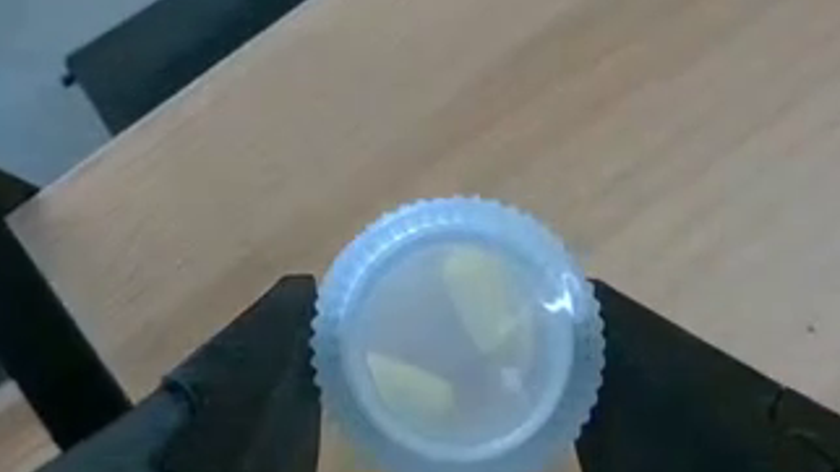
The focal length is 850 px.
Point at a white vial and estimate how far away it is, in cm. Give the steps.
Location: (455, 345)
Endpoints: (364, 229), (553, 452)
Apparent span = √((553 − 364)² + (452 − 229)²) = 292 px
Real span ≈ 3.2 cm
Depth = focal length × real span / apparent span = 850 × 3.2 / 292 = 9.3 cm
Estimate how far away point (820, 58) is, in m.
0.16
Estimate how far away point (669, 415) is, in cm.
7.6
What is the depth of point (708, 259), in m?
0.15
